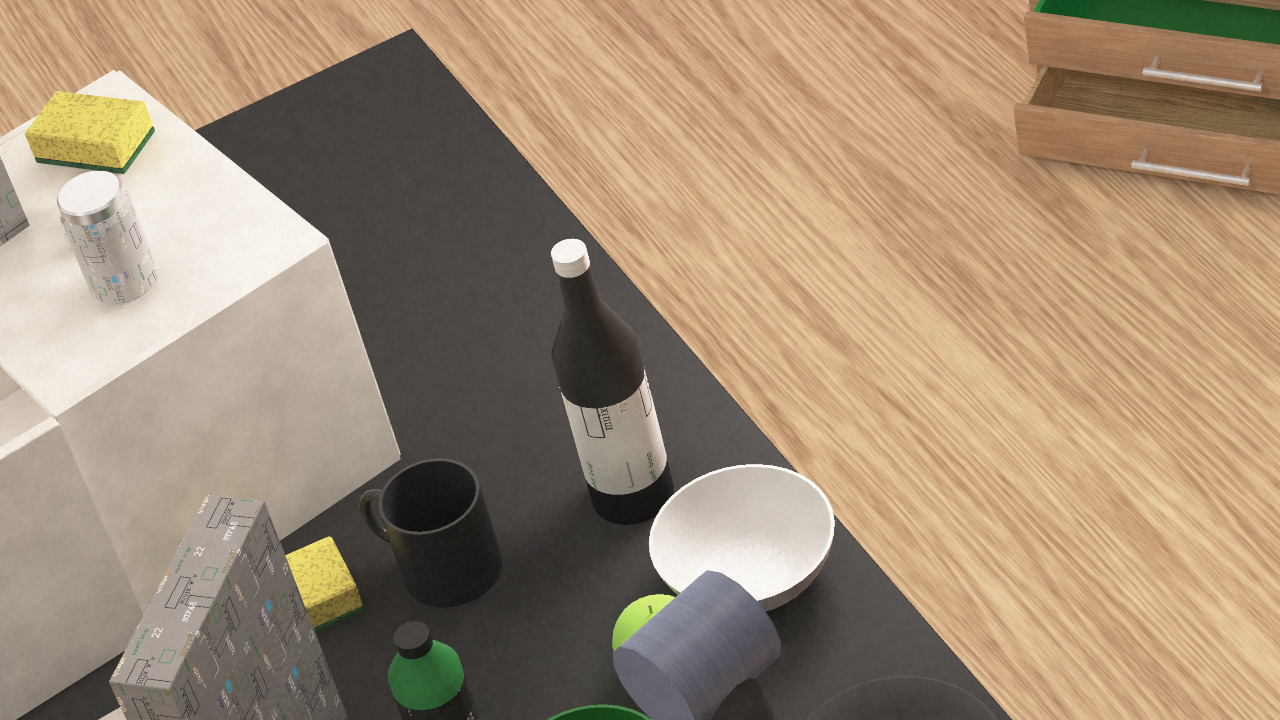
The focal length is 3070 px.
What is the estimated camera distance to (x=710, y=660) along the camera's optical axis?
2.157 metres

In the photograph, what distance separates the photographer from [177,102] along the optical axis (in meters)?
4.729

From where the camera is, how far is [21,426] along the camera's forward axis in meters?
2.994

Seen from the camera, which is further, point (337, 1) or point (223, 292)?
point (337, 1)

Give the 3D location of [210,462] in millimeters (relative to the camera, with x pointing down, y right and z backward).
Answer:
(91, -381, -2729)

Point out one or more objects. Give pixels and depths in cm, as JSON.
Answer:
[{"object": "bottle", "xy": [607, 398], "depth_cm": 265.6}, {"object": "mug", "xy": [437, 531], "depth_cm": 266.6}]

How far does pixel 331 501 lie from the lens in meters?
2.849

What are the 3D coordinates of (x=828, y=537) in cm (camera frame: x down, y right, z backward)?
(15.3, 16.3, -265.3)

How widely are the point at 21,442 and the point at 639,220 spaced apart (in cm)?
185.2

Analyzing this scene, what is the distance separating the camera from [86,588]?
106.20 inches

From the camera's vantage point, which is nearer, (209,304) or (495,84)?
(209,304)

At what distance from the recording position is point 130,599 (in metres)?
2.735

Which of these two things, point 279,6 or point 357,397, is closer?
point 357,397

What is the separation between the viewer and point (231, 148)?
3.264 m

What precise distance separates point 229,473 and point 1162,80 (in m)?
1.830

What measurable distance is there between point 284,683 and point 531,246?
68.3 centimetres

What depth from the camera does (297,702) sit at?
2552 millimetres

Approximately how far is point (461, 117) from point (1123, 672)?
1045 millimetres
